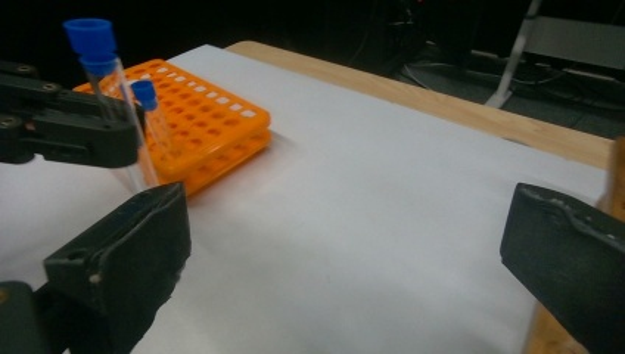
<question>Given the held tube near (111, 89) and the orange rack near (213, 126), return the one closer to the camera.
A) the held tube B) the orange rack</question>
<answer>A) the held tube</answer>
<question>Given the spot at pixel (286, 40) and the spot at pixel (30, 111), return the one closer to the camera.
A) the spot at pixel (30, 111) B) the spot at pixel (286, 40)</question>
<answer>A) the spot at pixel (30, 111)</answer>
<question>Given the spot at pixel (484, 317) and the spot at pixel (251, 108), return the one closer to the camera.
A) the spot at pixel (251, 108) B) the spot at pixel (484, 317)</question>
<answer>B) the spot at pixel (484, 317)</answer>
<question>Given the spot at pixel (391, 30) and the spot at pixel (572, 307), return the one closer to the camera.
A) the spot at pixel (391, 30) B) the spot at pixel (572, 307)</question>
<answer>B) the spot at pixel (572, 307)</answer>
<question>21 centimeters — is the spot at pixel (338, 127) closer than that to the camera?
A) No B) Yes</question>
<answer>A) No</answer>
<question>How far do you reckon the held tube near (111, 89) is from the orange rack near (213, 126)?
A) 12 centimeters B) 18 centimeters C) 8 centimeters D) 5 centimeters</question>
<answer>B) 18 centimeters</answer>
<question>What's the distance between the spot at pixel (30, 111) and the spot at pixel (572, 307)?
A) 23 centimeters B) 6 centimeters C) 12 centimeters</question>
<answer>A) 23 centimeters</answer>
